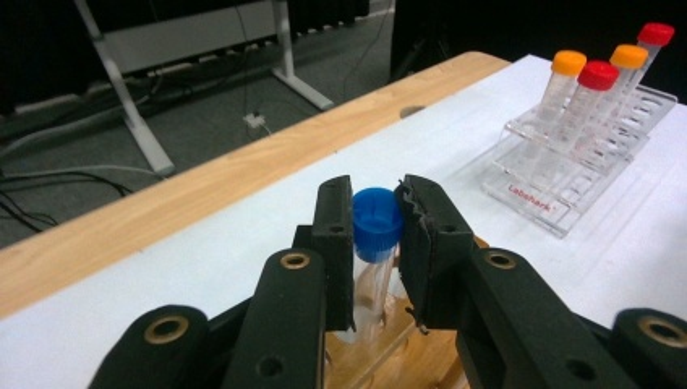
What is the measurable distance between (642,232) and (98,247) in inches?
18.26

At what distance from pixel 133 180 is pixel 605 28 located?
152.0 cm

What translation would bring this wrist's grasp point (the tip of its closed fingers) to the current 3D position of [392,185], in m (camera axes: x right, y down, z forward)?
(0.037, -0.016, 0.220)

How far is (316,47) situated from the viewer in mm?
2146

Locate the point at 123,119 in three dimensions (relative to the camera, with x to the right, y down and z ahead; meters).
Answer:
(-0.988, -0.342, 1.573)

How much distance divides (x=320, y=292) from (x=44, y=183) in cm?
162.3

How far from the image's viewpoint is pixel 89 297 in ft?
0.809

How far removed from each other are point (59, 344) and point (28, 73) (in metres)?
1.903

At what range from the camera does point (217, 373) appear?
61 millimetres

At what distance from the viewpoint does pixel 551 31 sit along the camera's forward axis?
3.325 ft

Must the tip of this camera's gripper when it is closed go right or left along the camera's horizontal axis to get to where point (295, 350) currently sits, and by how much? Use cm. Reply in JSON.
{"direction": "left", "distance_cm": 1.6}

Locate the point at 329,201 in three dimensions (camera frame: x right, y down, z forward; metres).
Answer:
(-0.004, 0.002, 0.090)

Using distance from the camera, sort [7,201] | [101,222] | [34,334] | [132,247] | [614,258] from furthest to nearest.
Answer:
[7,201]
[101,222]
[132,247]
[614,258]
[34,334]

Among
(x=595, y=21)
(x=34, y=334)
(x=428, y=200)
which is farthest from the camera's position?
(x=595, y=21)

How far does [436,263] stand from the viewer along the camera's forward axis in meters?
0.075

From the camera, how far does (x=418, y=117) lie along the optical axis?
42.1cm

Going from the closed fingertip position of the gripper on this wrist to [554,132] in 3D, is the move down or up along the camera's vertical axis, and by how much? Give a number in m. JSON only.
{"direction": "up", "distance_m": 0.055}

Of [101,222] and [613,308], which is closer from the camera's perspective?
[613,308]

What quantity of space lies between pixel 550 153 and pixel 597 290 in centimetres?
10.5

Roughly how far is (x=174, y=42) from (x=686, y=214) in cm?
164.2

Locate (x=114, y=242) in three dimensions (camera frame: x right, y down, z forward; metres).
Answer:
(-0.202, 0.042, 0.308)

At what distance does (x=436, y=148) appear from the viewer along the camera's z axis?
0.377 m

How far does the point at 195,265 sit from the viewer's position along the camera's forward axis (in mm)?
267

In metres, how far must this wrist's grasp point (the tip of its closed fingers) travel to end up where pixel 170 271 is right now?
0.210

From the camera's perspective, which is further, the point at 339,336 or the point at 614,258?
the point at 614,258

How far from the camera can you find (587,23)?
0.915 metres

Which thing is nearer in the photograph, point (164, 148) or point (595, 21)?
point (595, 21)
